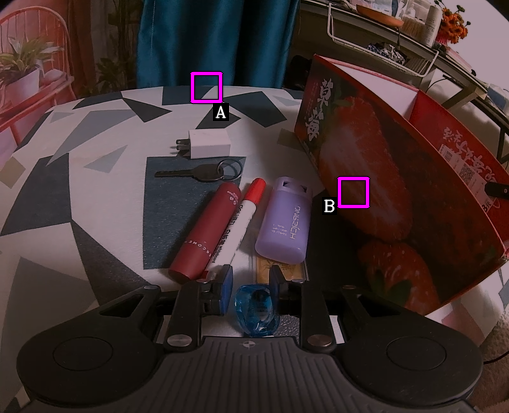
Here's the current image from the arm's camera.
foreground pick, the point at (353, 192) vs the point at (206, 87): the point at (353, 192)
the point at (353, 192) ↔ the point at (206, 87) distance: 36.8 centimetres
